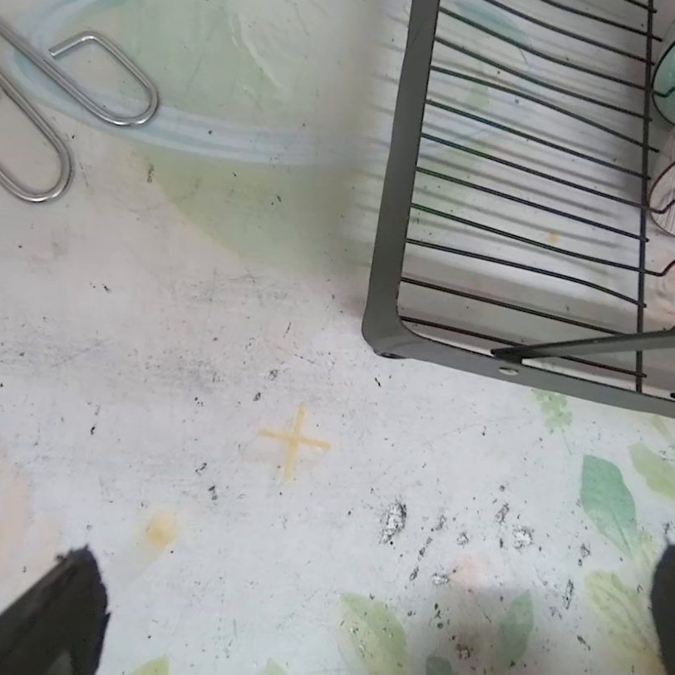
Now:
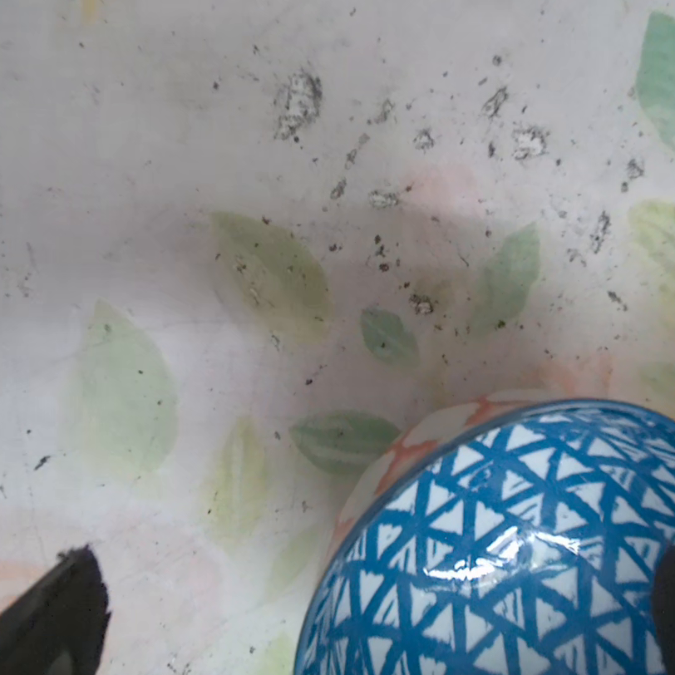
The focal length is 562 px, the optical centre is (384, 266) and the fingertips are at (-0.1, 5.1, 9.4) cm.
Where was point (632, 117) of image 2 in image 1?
[579, 517]
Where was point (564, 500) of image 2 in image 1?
out of view
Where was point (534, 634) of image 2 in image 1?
out of view
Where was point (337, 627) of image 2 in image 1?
out of view
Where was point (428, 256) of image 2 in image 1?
[466, 616]
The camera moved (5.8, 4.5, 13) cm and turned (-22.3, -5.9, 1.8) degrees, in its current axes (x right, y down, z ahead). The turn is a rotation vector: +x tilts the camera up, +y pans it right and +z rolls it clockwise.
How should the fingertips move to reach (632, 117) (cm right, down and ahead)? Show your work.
Match in image 1: (579, 517)
Lens distortion: small, but non-square pixels can throw off triangulation
Estimated depth ≈ 17.6 cm
Right of the camera ≈ 7.8 cm
Down from the camera ≈ -4.4 cm
Offset = (right, down, depth) - fingertips = (7.8, -4.4, 17.6) - (-0.1, 5.1, 9.4) = (7.9, -9.5, 8.2) cm
Between the fingers? no
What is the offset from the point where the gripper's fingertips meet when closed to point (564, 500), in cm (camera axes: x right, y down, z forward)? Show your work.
Match in image 1: out of view, so can't triangulate
Estimated depth ≈ 16.9 cm
Right of the camera ≈ 5.4 cm
Down from the camera ≈ 6.6 cm
Offset = (right, down, depth) - fingertips = (5.4, 6.6, 16.9) - (-0.1, 5.1, 9.4) = (5.5, 1.5, 7.5) cm
Between the fingers? no
